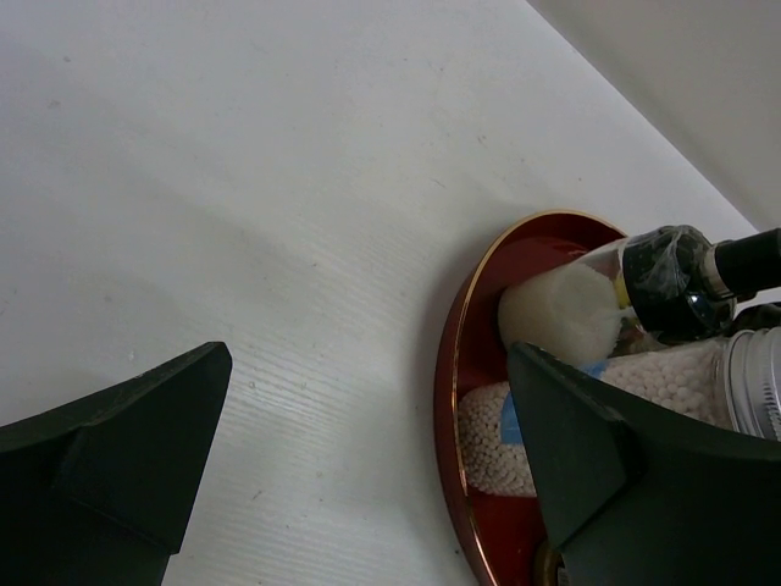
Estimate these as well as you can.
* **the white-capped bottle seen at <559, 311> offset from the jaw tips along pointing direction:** 7.7 cm
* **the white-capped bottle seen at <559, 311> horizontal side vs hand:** Right
